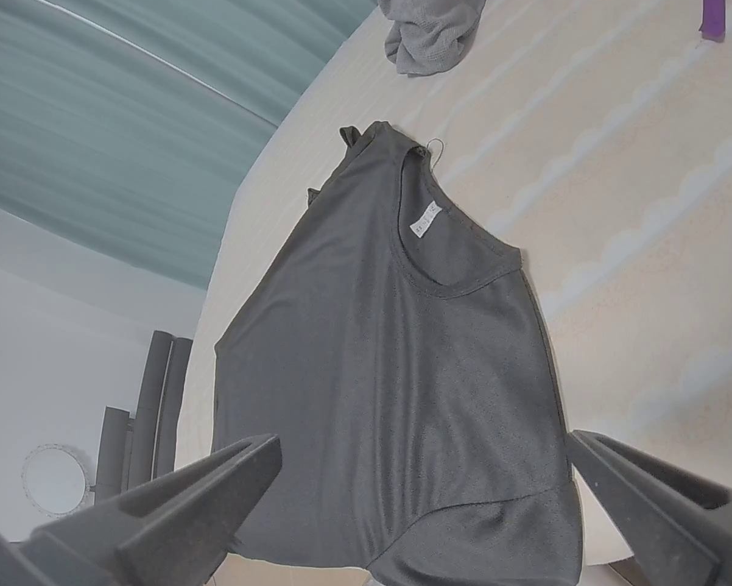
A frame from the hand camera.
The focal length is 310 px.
Q1. Where along the depth axis is the spot at (332, 396), counting from the camera? Give it in cm.
A1. The z-distance from the camera to the spot at (332, 396) is 29.8 cm.

Q2. Please report the distance between the lens and the spot at (528, 38). Give it in cm.
A2. The camera's distance to the spot at (528, 38) comes out to 23.6 cm.

Q3. What's nearer the camera in this picture, the spot at (235, 16) or the spot at (461, 197)?
A3. Weighing the spot at (235, 16) against the spot at (461, 197) for camera distance, the nearer is the spot at (461, 197).

Q4. Let me check the distance from the spot at (214, 470) to the spot at (461, 197). Give it in cm.
A4. A straight line from the spot at (214, 470) to the spot at (461, 197) would be 24.5 cm long.

